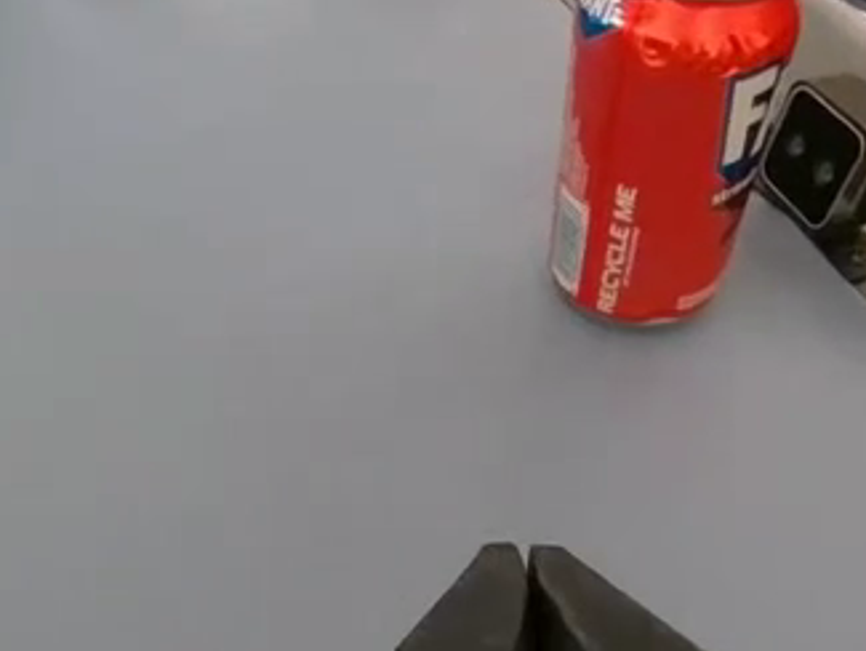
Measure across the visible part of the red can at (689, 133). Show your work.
True span ≈ 6.1 cm
Opposite edges: (567, 120), (766, 142)
Apparent span = √((766 - 567)² + (142 - 120)²) = 200 px
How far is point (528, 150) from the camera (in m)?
0.387
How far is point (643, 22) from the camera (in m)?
0.235
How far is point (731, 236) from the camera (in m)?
0.293
